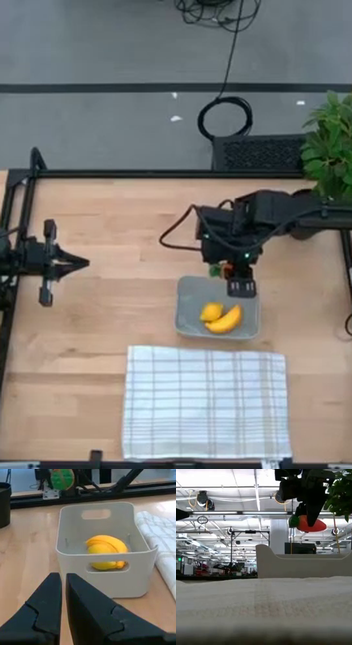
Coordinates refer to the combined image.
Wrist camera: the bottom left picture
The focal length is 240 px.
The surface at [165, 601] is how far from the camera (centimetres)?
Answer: 37.0 centimetres.
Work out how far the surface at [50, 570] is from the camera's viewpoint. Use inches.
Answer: 17.2 inches.
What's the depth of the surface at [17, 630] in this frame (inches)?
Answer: 2.3 inches.
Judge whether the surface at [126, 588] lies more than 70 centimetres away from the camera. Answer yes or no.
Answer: No.
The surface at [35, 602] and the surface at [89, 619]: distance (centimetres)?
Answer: 1.7 centimetres.
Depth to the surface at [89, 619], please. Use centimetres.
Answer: 7.4 centimetres.
